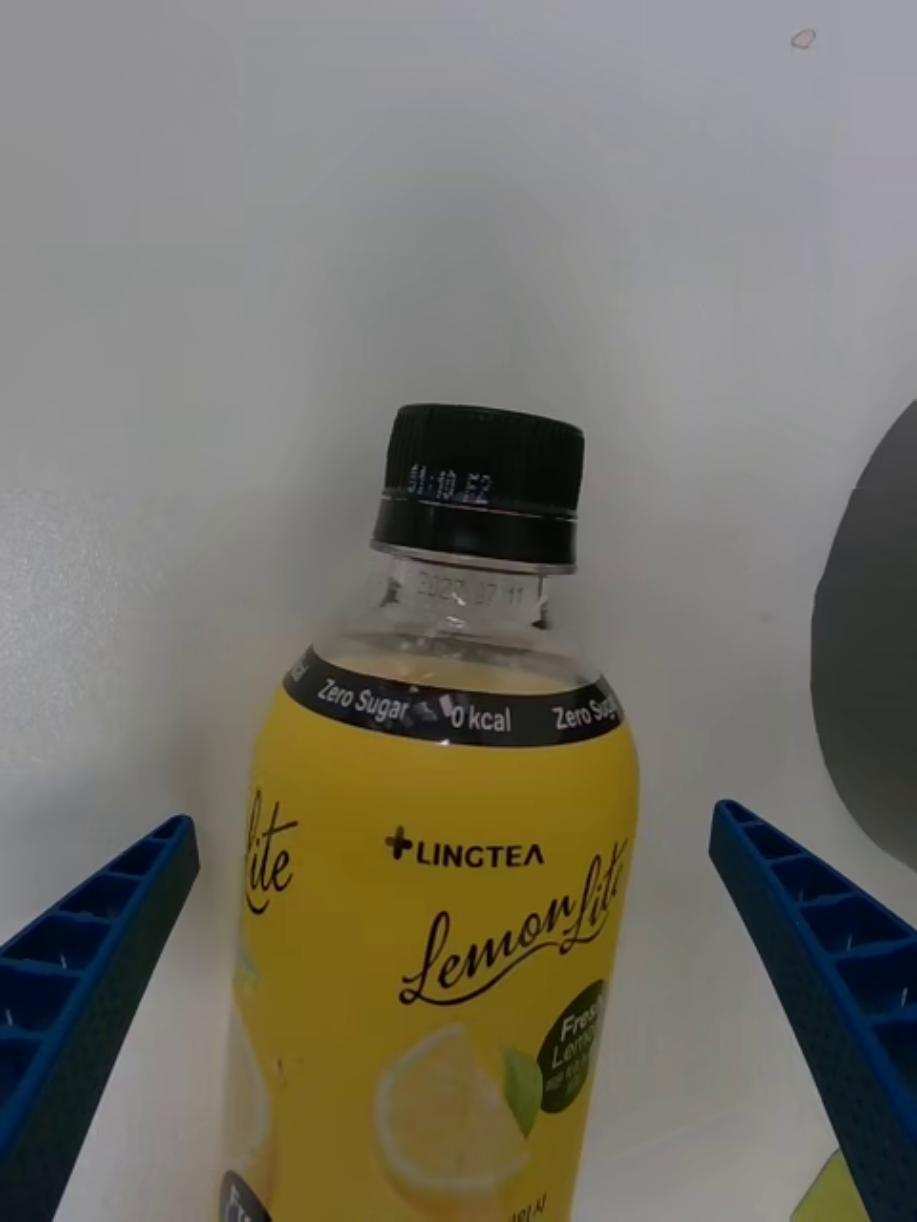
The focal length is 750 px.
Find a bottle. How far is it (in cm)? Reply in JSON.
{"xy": [449, 898], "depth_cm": 9.5}
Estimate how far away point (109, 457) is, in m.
0.13
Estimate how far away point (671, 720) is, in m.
0.18
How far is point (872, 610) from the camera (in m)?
0.17
